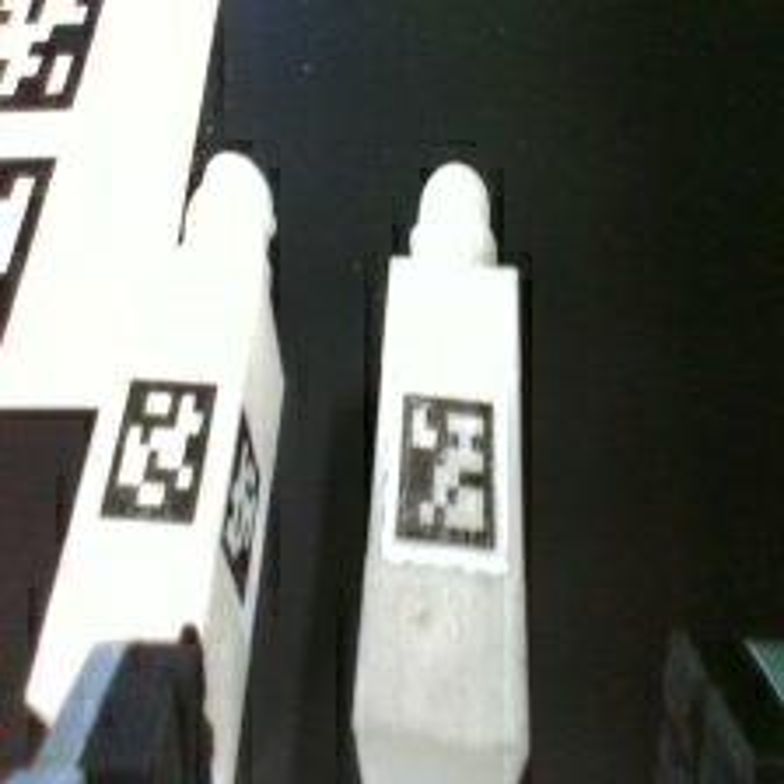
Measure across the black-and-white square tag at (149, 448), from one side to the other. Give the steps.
Physical size ≈ 1.8 cm
Edge pixels: (117, 443), (203, 459)
Size in the image = √((203 - 117)² + (459 - 443)²) = 87 px
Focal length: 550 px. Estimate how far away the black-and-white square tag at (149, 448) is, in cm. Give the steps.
Depth = focal length · physical size / size in the image = 550 · 1.8 / 87 = 11.4 cm
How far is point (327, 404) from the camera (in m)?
0.152
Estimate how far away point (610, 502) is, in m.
0.142
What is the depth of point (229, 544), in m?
0.116
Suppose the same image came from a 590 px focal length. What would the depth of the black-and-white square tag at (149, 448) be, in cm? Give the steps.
Depth = focal length · physical size / size in the image = 590 · 1.8 / 87 = 12.2 cm
